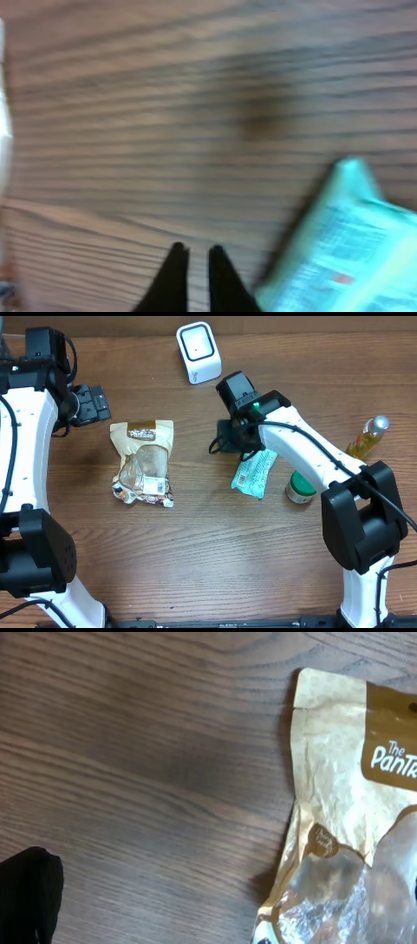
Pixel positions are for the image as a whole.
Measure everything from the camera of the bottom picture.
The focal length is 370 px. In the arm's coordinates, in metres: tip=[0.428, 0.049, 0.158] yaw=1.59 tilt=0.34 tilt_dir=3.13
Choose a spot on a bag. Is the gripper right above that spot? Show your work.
Bag: at (406, 817)
Where the gripper would land: (230, 760)
Gap right in the picture ≈ 0.113 m
Gap up in the picture ≈ -0.032 m
Picture right, in the arm's axes = (cos(yaw), sin(yaw)) = (cos(1.59), sin(1.59)) = (-0.019, 1.000)
Picture up, in the arm's axes = (-sin(yaw), cos(yaw)) = (-1.000, -0.019)
Move = gap right · picture right + gap up · picture up = 0.113 · (-0.019, 1.000) + (-0.032) · (-1.000, -0.019) = (0.030, 0.114) m
New position = tip + move = (0.428, 0.049) + (0.030, 0.114) = (0.458, 0.163) m
Length of the move = √(0.030² + 0.114²) = 0.118 m
Lined up (within 0.02 m)? 0.118 ≥ 0.02, so no
